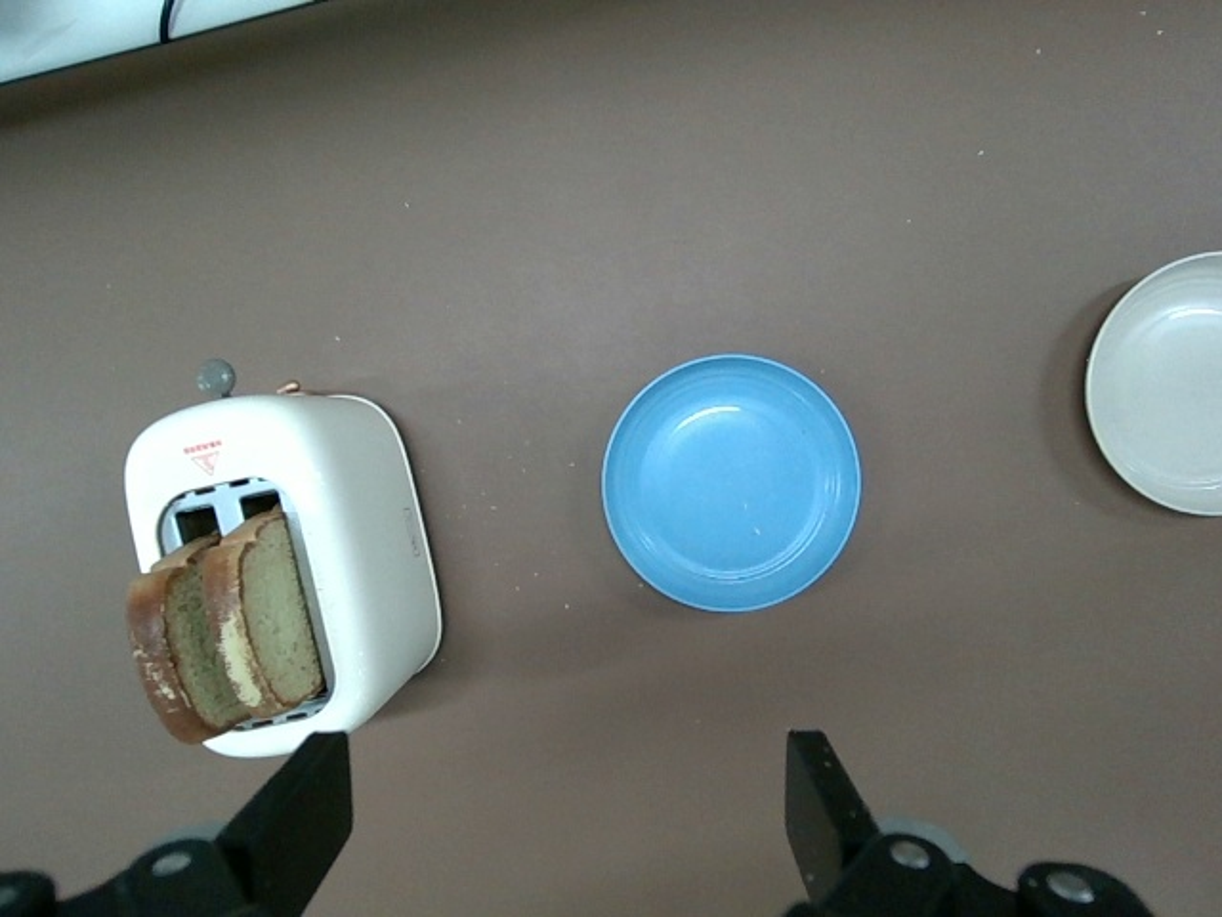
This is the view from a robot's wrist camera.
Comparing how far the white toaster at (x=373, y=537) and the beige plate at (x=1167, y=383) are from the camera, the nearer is the white toaster.
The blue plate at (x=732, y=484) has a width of twenty centimetres.
